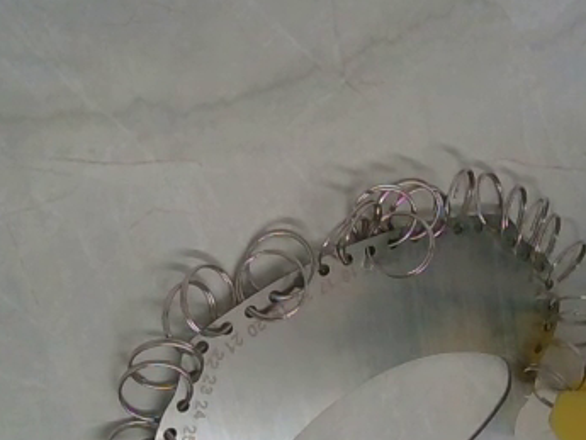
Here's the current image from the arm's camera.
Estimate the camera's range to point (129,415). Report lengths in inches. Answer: The estimated depth of point (129,415) from the camera is 7.9 inches.
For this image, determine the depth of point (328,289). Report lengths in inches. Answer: Relative to the camera, point (328,289) sits at a depth of 9.0 inches.
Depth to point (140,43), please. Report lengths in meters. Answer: Point (140,43) has a depth from the camera of 0.198 meters.
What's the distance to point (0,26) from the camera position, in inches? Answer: From the lens, point (0,26) is about 7.2 inches away.
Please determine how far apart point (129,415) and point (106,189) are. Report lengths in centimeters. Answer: Straight-line distance, point (129,415) to point (106,189): 6.9 centimeters.
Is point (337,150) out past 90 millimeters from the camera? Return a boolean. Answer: true
